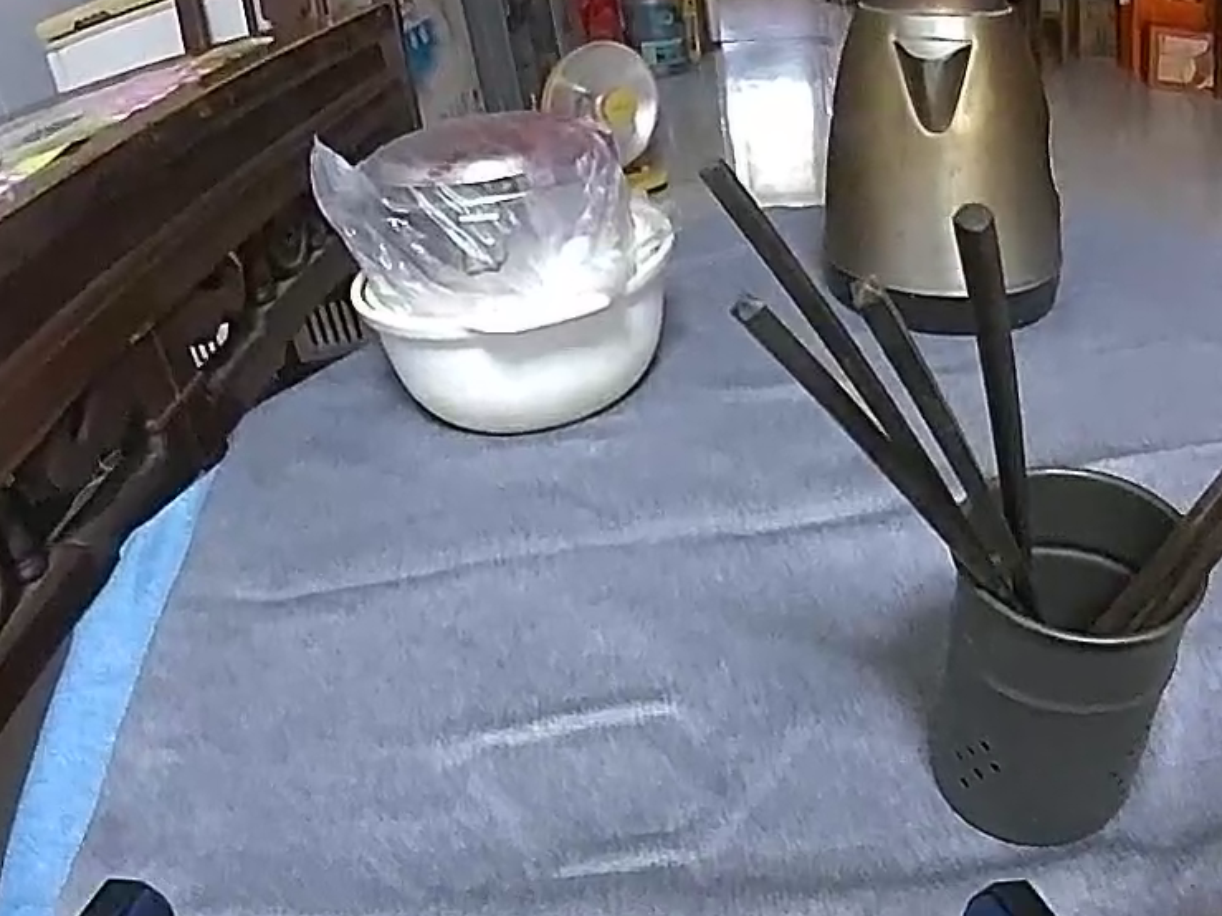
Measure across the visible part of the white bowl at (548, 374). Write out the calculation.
Real size ≈ 14.7 cm
Edge pixels: (389, 361), (659, 326)
Apparent size = √((659 − 389)² + (361 − 326)²) = 272 px
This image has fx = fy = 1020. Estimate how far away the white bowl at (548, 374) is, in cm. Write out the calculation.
Distance = focal length × real size / apparent size = 1020 × 14.7 / 272 = 55.1 cm
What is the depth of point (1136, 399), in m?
0.485
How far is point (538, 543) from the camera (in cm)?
47.2
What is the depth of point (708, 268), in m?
0.681
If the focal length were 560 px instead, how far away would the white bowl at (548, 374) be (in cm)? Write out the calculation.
Distance = focal length × real size / apparent size = 560 × 14.7 / 272 = 30.3 cm
